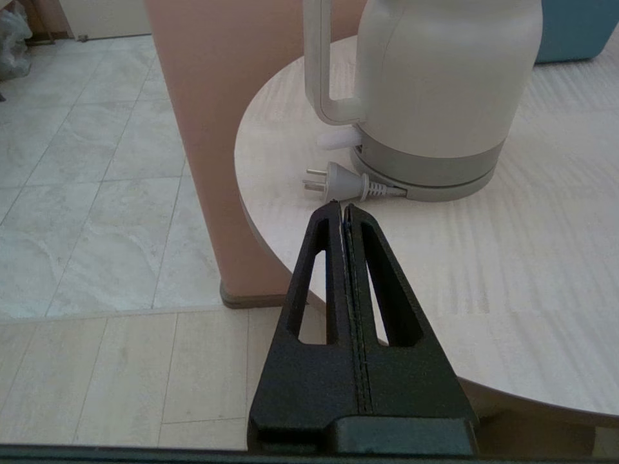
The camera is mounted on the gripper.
distance from the kettle at (446, 84) to the spot at pixel (285, 43): 44.5 cm
the spot at pixel (361, 144) to the spot at pixel (62, 251) straight line: 120.8 cm
lens-to-kettle at (446, 84) distance: 30.7 cm
depth offset the spot at pixel (62, 251) relative to the spot at pixel (361, 144): 88.5 cm
distance from camera to the spot at pixel (15, 403): 98.9 cm
depth reading for the spot at pixel (140, 336): 108.8 cm
the spot at pixel (285, 43) distance to camera: 68.0 cm
